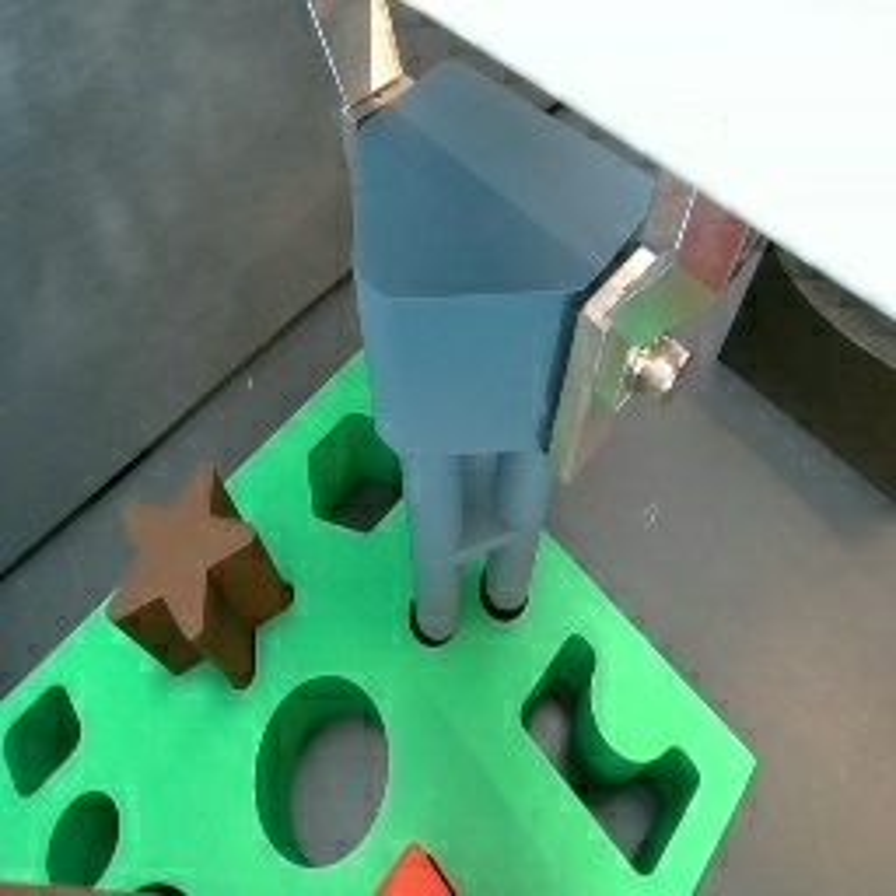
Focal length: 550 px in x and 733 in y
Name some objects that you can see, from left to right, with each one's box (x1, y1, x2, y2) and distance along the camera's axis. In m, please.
- green shape sorter board: [0, 357, 752, 896]; 0.215 m
- brown star block: [108, 462, 294, 686]; 0.193 m
- black curved object: [721, 245, 896, 500]; 0.300 m

